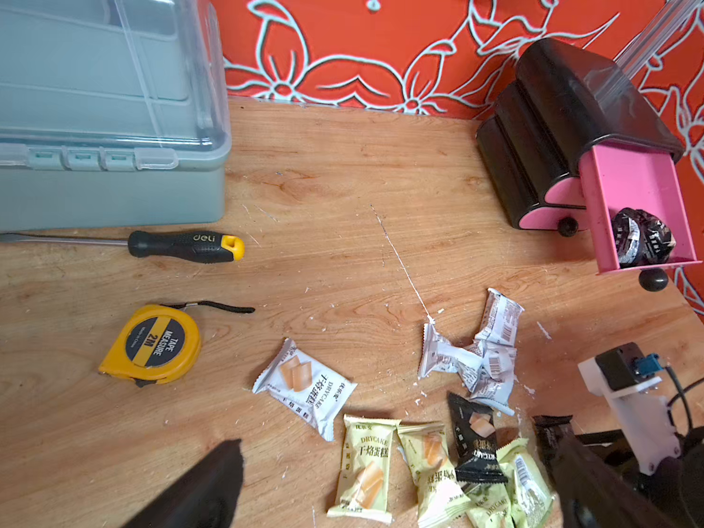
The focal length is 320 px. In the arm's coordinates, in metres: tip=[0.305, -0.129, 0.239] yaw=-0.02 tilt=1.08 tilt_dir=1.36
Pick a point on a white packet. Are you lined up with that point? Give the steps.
White packet: pixel (316, 396)
Where the gripper would land if lowered straight down: (307, 481)
Gap right in the picture ≈ -0.003 m
Gap up in the picture ≈ 0.061 m
Picture right, in the arm's axes = (cos(yaw), sin(yaw)) = (cos(-0.02), sin(-0.02)) = (1.000, -0.020)
Picture up, in the arm's axes = (-sin(yaw), cos(yaw)) = (0.020, 1.000)
Move = gap right × picture right + gap up × picture up = -0.003 × (1.000, -0.020) + 0.061 × (0.020, 1.000) = (-0.002, 0.061) m
Goal = tip + move = (0.305, -0.129) + (-0.002, 0.061) = (0.303, -0.068) m
Length of the move = √((-0.002)² + 0.061²) = 0.061 m
Lined up (within 0.02 m)? 0.061 ≥ 0.02, so no
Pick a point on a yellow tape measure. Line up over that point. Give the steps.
Yellow tape measure: pixel (152, 355)
Where the gripper would land if lowered straight down: (307, 481)
Gap right in the picture ≈ -0.139 m
Gap up in the picture ≈ 0.080 m
Picture right, in the arm's axes = (cos(yaw), sin(yaw)) = (cos(-0.02), sin(-0.02)) = (1.000, -0.020)
Picture up, in the arm's axes = (-sin(yaw), cos(yaw)) = (0.020, 1.000)
Move = gap right × picture right + gap up × picture up = -0.139 × (1.000, -0.020) + 0.080 × (0.020, 1.000) = (-0.137, 0.083) m
Goal = tip + move = (0.305, -0.129) + (-0.137, 0.083) = (0.168, -0.046) m
Length of the move = √((-0.137)² + 0.083²) = 0.160 m
Lined up before the move (within 0.02 m)? 0.160 ≥ 0.02, so no
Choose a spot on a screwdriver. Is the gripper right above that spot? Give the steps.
Screwdriver: pixel (202, 246)
Where the gripper would land if lowered straight down: (307, 481)
Gap right in the picture ≈ -0.131 m
Gap up in the picture ≈ 0.182 m
Picture right, in the arm's axes = (cos(yaw), sin(yaw)) = (cos(-0.02), sin(-0.02)) = (1.000, -0.020)
Picture up, in the arm's axes = (-sin(yaw), cos(yaw)) = (0.020, 1.000)
Move = gap right × picture right + gap up × picture up = -0.131 × (1.000, -0.020) + 0.182 × (0.020, 1.000) = (-0.127, 0.185) m
Goal = tip + move = (0.305, -0.129) + (-0.127, 0.185) = (0.178, 0.056) m
Length of the move = √((-0.127)² + 0.185²) = 0.224 m
Lined up (within 0.02 m)? 0.224 ≥ 0.02, so no
